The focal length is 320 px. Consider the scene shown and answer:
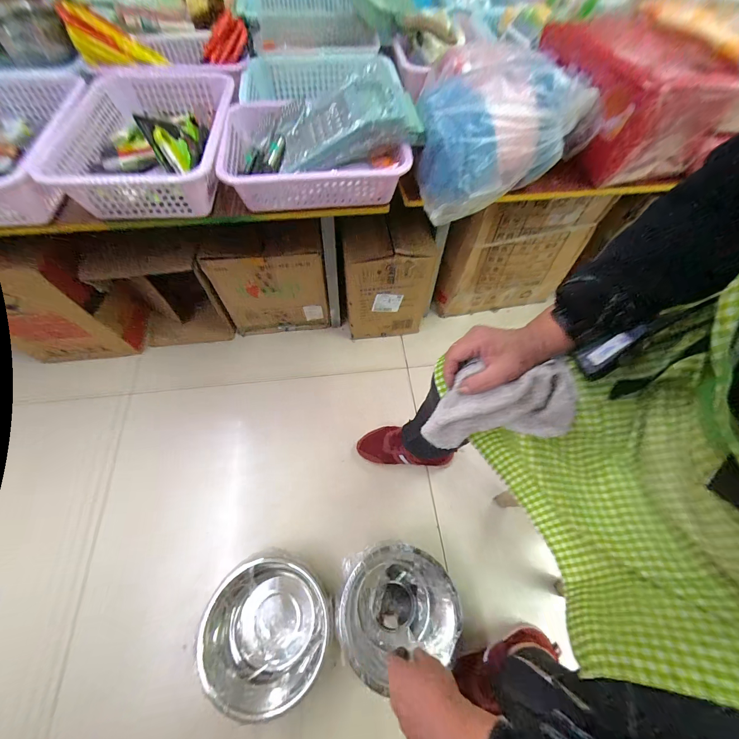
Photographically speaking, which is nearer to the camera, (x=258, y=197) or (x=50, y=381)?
(x=258, y=197)

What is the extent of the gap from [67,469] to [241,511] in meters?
0.52

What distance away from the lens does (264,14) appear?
73.8cm

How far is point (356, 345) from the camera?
1.04m

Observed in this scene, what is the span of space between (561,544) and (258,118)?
0.84m

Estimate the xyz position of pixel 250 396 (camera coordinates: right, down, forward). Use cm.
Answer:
(-33.8, 7.6, 90.9)

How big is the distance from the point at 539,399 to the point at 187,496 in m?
0.89

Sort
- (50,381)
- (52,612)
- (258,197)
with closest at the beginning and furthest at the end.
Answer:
(258,197) → (52,612) → (50,381)

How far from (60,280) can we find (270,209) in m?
0.55

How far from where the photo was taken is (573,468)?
1.316ft

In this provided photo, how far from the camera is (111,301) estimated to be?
2.630 ft

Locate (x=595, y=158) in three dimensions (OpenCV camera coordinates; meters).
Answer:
(0.405, -0.378, 0.572)

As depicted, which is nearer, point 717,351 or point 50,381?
point 717,351

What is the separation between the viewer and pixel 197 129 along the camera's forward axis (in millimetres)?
580

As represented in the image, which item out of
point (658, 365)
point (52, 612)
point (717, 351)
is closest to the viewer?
point (717, 351)

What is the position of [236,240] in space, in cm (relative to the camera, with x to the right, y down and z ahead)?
(-28.8, -27.9, 69.2)

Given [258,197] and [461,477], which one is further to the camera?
[461,477]

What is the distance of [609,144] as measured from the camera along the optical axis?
0.56m

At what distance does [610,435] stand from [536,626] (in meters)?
0.51

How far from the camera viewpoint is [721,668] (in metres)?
0.27

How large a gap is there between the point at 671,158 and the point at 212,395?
1157 millimetres

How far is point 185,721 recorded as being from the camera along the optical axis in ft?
2.03

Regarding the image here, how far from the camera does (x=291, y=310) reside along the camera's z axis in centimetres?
90.2
